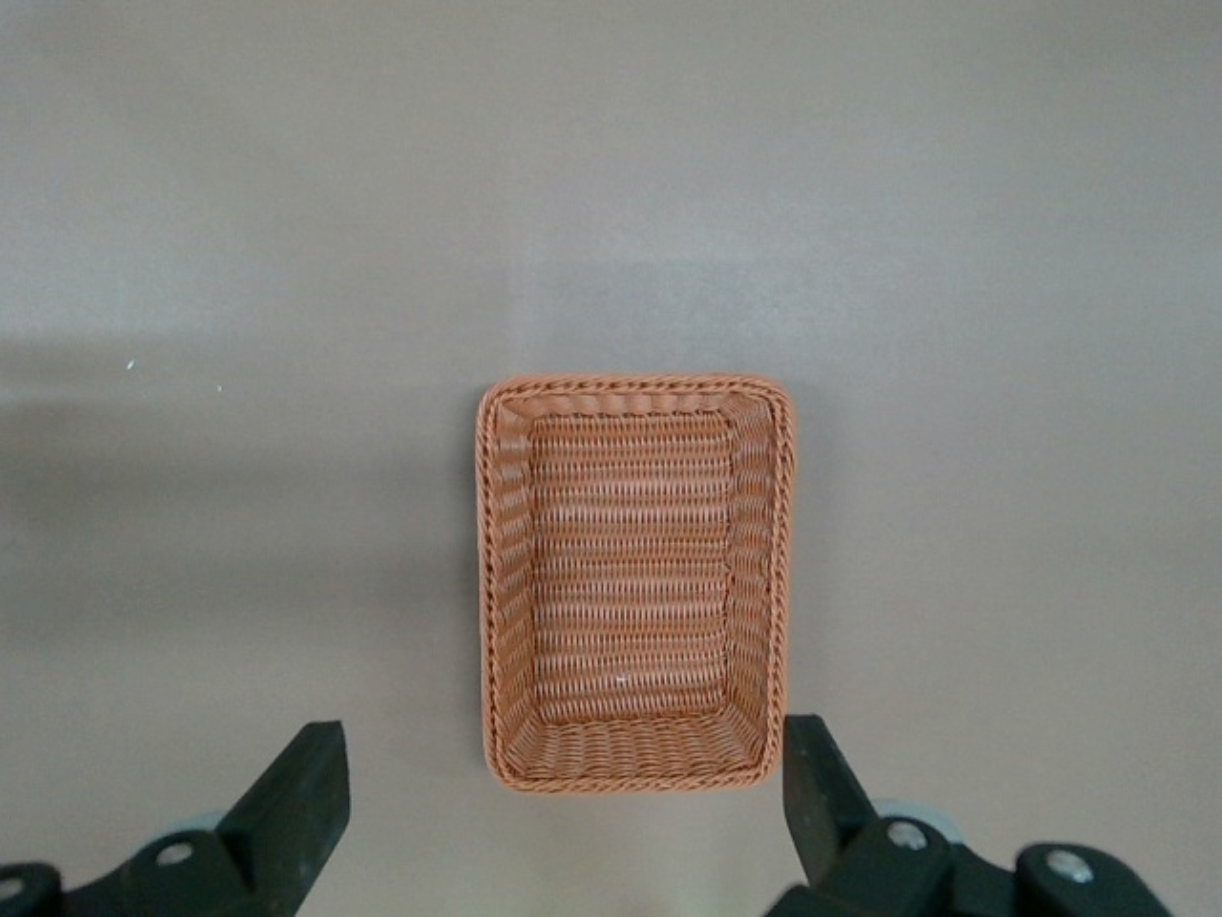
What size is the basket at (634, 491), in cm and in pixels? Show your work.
Actual size: about 33.6 cm
Edges: (634, 378), (638, 790)
Apparent size = sqrt((638 - 634)^2 + (790 - 378)^2) = 412 px
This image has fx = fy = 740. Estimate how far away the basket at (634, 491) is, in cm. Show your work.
Depth = focal length * actual size / apparent size = 740 * 33.6 / 412 = 60.3 cm
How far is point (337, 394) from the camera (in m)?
0.611
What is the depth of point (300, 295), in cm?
59.9
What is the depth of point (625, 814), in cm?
66.7
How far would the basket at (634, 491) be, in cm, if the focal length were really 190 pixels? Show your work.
Depth = focal length * actual size / apparent size = 190 * 33.6 / 412 = 15.5 cm
